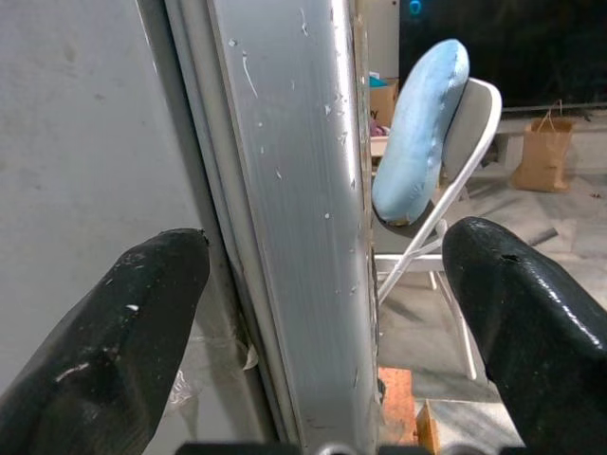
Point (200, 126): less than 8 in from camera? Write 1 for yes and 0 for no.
1
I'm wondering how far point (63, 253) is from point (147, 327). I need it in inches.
Around 2.3 in.
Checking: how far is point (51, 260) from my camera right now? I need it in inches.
Around 4.3 in.
